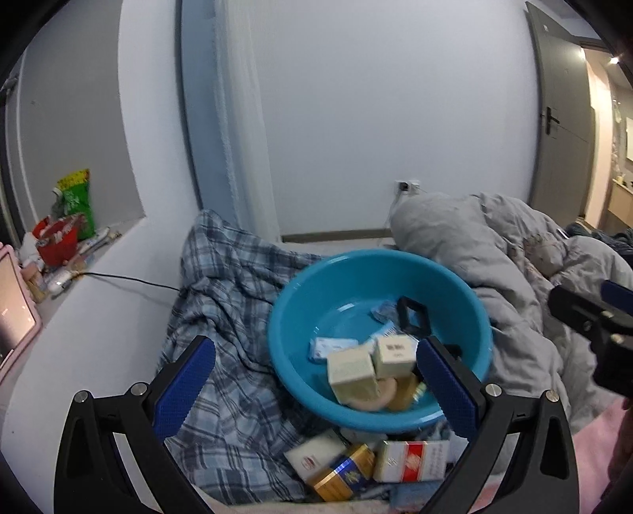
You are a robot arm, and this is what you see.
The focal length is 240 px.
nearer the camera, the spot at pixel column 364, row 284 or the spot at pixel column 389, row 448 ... the spot at pixel column 389, row 448
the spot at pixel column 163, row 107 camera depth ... 532 mm
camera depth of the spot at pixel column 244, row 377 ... 342 mm
